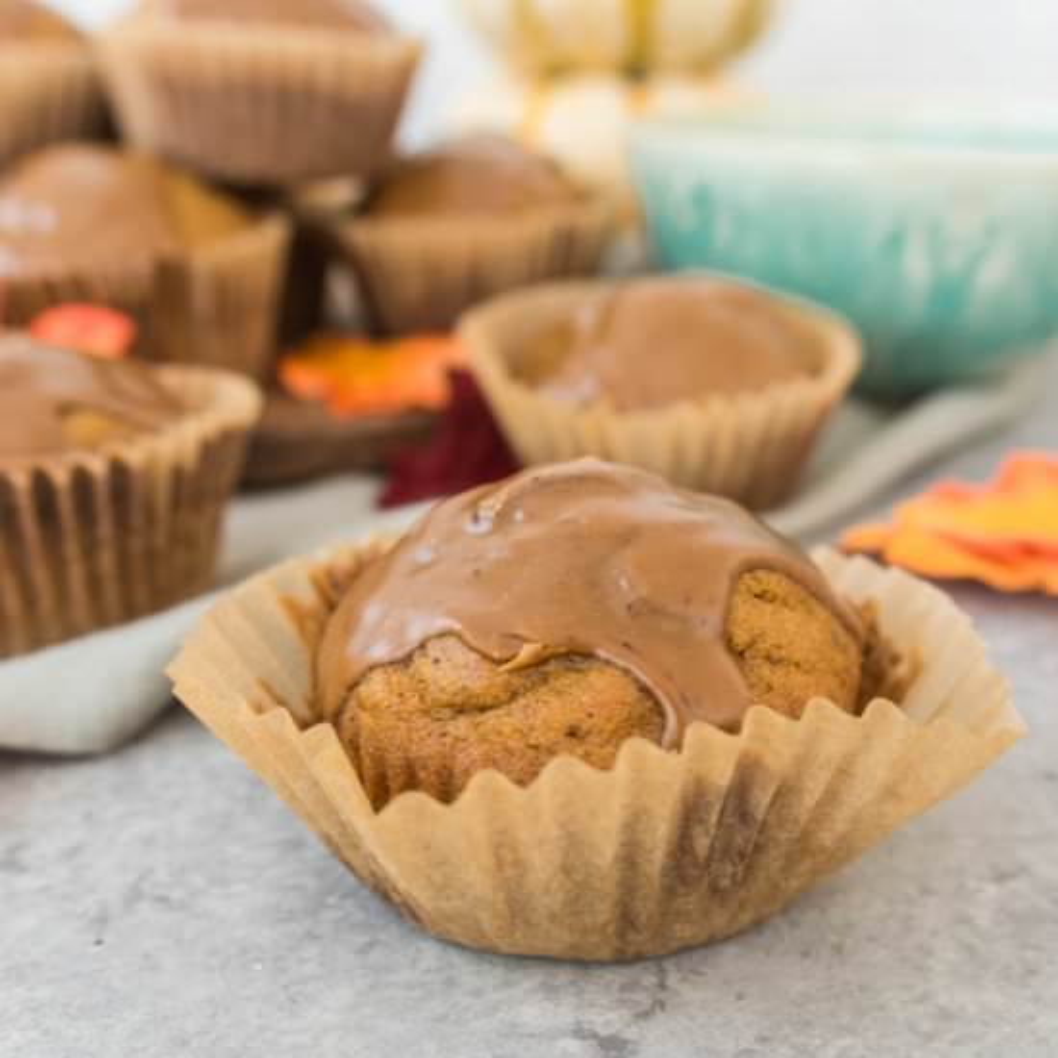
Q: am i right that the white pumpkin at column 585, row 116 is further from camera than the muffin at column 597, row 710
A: Yep
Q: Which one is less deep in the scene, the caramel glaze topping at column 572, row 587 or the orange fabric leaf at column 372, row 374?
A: The caramel glaze topping
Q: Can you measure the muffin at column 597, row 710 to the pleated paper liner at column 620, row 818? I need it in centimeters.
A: 1.5 centimeters
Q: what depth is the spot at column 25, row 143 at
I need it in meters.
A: 0.531 meters
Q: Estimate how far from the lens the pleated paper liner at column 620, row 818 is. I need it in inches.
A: 11.1 inches
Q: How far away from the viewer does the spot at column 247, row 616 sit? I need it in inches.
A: 13.1 inches
